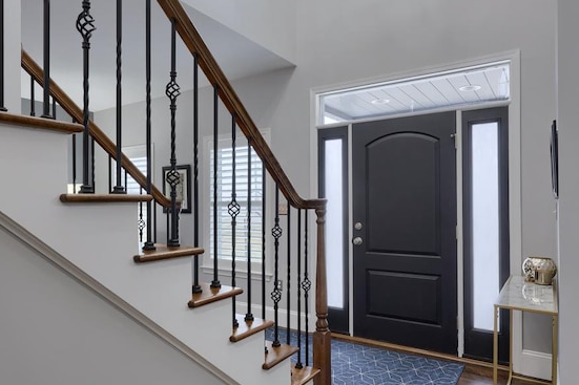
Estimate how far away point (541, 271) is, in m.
2.832
